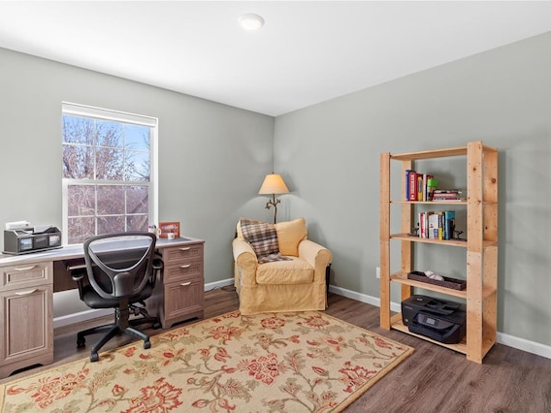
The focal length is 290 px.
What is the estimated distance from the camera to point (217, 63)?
273 centimetres

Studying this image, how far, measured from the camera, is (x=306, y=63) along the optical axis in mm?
2769

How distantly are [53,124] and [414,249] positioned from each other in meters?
3.65

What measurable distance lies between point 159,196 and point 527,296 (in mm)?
3537

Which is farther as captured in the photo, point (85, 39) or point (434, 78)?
point (434, 78)

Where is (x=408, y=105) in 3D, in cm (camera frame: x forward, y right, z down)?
(306, 135, -103)

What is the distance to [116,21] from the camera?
2.06m

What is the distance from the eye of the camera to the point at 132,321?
266 centimetres

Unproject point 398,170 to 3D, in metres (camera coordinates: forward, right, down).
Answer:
(3.16, 1.29, -0.38)

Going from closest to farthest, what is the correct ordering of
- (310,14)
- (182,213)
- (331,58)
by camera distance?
(310,14) → (331,58) → (182,213)

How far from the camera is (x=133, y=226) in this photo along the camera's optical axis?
3.21 m

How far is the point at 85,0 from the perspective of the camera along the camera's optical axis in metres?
1.83

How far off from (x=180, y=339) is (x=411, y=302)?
6.70 ft

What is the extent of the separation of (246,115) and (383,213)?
2375 mm

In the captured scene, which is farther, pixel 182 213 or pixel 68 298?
pixel 182 213

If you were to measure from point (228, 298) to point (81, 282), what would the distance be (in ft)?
5.46

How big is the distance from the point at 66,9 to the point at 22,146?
125cm

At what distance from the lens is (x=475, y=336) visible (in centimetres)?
223

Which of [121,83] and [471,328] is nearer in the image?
[471,328]

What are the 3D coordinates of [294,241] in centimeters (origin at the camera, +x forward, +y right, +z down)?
(361, 22, 43)

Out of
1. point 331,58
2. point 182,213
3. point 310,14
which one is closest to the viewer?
point 310,14

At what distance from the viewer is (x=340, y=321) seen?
287cm

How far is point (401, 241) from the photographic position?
121 inches
